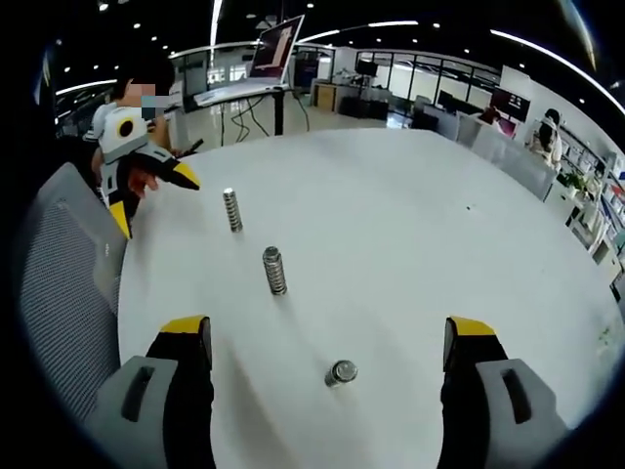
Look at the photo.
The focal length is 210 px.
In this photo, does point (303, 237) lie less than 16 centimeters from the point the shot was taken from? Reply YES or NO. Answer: NO
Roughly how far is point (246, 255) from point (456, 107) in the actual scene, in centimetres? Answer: 481.3
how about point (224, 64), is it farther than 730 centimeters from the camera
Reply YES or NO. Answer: NO
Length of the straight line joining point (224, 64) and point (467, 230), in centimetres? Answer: 555.1
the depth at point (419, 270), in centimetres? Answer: 22.3
